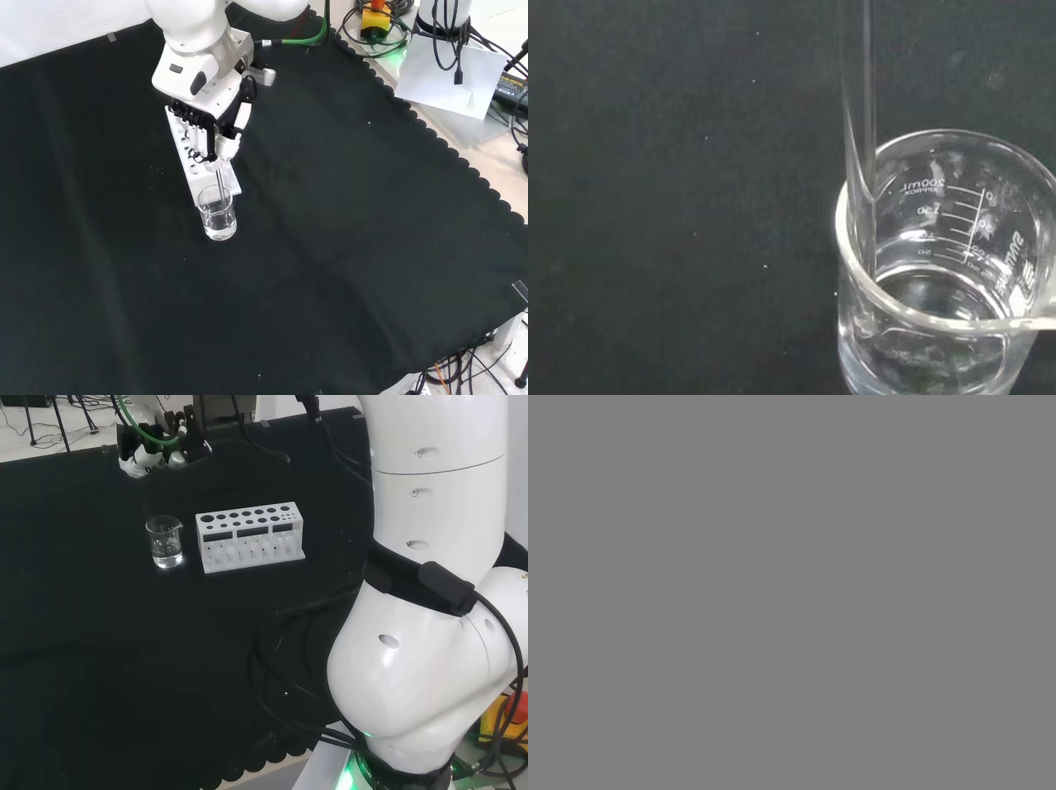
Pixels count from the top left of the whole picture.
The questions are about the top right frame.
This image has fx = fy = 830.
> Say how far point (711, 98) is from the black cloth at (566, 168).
roughly 0.077 meters
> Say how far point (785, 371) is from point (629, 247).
roughly 0.087 meters
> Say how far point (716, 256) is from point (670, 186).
roughly 0.043 meters
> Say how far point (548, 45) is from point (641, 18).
roughly 0.051 meters
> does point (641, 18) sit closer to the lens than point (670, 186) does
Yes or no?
no
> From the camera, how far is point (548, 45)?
roughly 0.425 meters
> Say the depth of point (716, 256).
roughly 0.356 meters
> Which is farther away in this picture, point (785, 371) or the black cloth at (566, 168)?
the black cloth at (566, 168)
